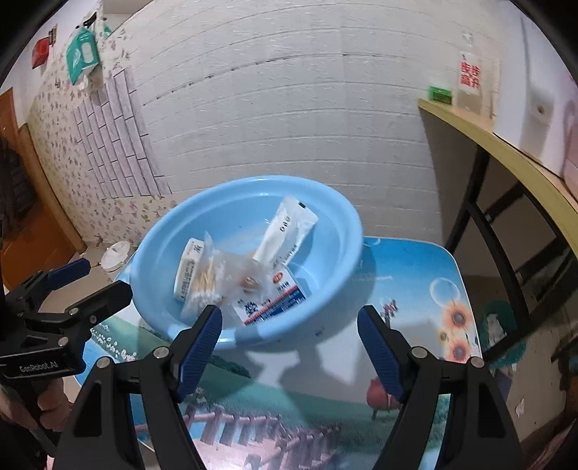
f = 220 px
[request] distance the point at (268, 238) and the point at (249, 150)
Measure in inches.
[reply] 19.3 inches
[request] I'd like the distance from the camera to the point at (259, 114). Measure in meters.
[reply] 0.543 meters
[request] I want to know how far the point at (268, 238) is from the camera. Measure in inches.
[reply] 9.9 inches
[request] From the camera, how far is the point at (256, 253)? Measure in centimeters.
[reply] 25.0 centimeters
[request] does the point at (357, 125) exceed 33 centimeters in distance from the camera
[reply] yes
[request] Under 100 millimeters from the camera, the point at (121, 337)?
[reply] no
